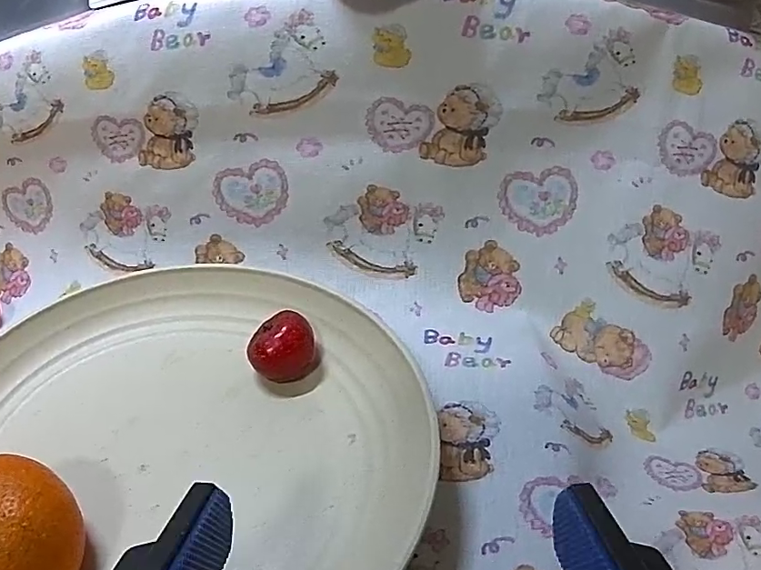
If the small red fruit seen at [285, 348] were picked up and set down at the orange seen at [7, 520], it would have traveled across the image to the left.
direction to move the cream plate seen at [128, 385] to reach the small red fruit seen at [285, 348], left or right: right
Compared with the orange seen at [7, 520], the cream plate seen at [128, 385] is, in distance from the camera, farther.
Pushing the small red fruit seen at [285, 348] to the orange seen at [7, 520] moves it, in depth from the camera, closer
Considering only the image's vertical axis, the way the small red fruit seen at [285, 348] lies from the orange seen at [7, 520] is up.
